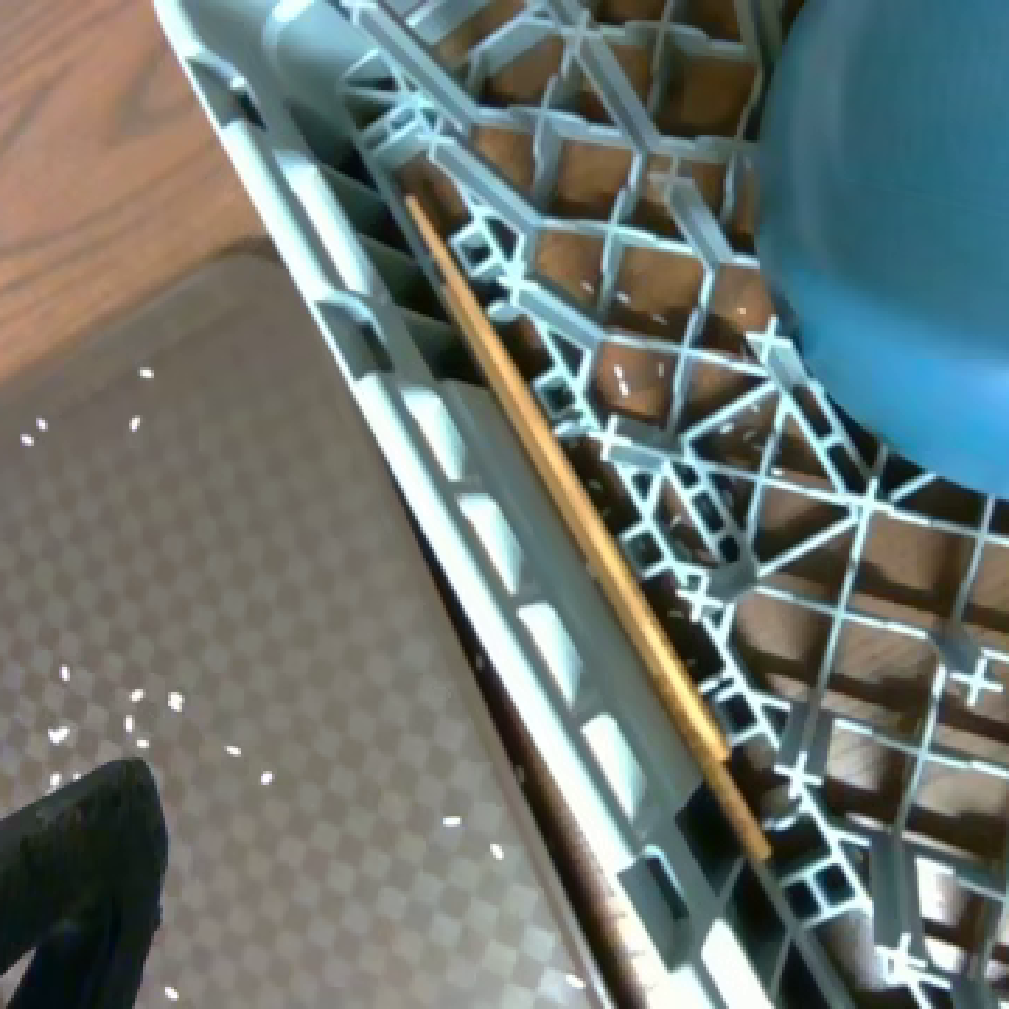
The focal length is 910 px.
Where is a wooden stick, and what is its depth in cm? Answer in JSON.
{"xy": [676, 688], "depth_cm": 31.2}
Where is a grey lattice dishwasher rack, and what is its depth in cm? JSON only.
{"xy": [514, 107], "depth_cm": 34.1}
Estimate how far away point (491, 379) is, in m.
0.34
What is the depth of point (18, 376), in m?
0.42
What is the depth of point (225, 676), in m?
0.39
